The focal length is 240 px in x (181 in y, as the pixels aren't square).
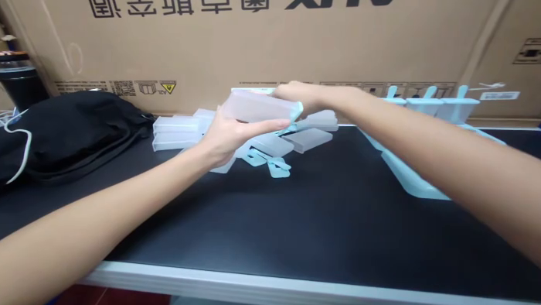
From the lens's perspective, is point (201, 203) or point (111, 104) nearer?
point (201, 203)

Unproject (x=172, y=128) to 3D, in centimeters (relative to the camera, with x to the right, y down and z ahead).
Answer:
(-19.2, -6.1, 45.7)

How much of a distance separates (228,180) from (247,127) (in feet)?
0.42

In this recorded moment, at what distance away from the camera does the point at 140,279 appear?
0.26 m

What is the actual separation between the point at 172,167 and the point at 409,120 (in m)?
0.25

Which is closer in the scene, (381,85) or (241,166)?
(241,166)

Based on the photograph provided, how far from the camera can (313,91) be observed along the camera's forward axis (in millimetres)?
329

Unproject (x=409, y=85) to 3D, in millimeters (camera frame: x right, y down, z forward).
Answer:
(271, -175, 492)

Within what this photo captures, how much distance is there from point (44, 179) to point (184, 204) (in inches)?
9.04

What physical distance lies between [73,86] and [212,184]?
19.07 inches

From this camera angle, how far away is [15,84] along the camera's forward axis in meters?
0.42

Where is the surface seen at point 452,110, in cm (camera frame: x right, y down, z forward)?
(34.4, -11.0, 50.0)

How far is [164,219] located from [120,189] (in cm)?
7.5

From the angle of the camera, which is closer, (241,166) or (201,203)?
(201,203)

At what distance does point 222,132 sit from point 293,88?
144 mm

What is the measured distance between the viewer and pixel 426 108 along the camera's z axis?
1.632 feet

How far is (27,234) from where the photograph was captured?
0.19 meters

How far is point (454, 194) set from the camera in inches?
8.74

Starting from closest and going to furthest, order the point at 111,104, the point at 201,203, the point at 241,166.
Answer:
the point at 201,203 → the point at 241,166 → the point at 111,104

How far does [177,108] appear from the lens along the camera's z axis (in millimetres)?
527

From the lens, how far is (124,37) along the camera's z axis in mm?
422

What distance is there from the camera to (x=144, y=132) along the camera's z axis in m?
0.48

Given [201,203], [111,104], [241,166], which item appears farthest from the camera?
[111,104]
